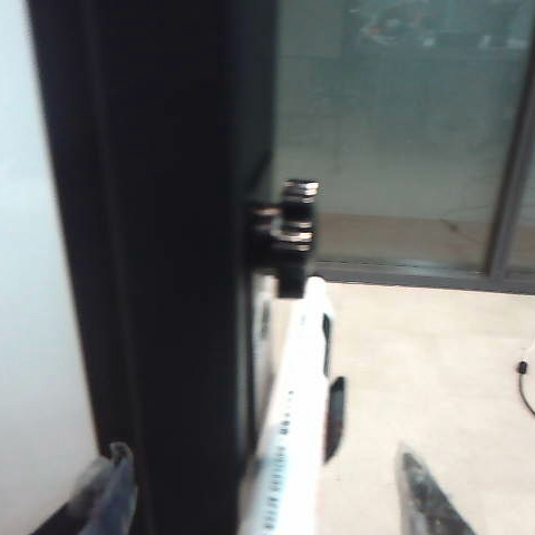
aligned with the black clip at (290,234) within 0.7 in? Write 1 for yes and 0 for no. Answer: 0
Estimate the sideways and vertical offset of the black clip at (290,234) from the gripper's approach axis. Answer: 0.2 in right, 1.6 in up
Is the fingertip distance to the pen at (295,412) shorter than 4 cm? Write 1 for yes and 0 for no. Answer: 1
